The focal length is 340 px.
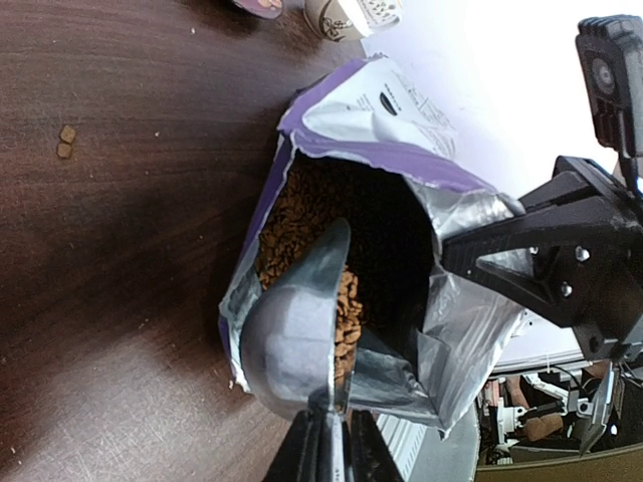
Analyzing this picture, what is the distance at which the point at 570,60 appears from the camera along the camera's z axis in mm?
520

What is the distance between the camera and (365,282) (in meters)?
0.284

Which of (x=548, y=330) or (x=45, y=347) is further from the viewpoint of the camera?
(x=548, y=330)

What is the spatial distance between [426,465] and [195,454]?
0.417 meters

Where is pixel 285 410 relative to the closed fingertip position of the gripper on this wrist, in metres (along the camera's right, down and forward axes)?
(-0.015, -0.003, 0.004)

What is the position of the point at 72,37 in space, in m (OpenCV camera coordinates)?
(-0.150, -0.124, 0.130)

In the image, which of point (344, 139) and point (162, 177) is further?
point (162, 177)

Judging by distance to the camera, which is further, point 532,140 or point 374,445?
point 532,140

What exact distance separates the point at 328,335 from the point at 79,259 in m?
0.125

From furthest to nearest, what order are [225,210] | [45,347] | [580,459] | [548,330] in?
[580,459]
[548,330]
[225,210]
[45,347]

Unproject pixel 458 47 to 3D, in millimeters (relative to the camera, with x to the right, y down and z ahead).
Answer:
(285, -451, 621)

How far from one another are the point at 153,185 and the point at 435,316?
0.602ft

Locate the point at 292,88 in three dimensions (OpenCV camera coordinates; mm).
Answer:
(-41, -176, 338)

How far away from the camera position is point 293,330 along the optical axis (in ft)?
0.317

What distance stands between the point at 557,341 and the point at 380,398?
0.725 meters

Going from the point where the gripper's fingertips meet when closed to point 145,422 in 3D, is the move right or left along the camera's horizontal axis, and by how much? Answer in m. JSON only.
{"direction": "left", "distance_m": 0.094}

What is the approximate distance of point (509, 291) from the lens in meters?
0.144

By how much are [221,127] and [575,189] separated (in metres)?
0.232

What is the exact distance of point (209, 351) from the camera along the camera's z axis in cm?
18.6

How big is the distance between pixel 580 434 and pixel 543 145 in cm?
345.2

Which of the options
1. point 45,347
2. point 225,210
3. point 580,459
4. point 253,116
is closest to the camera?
point 45,347

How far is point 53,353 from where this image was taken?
0.356 feet

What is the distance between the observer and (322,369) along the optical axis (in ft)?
0.297

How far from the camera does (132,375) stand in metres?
0.140

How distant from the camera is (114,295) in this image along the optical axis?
0.142 m

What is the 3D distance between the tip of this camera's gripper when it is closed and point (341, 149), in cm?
9.6

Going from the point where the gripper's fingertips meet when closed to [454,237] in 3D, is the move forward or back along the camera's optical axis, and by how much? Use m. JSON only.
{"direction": "forward", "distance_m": 0.048}
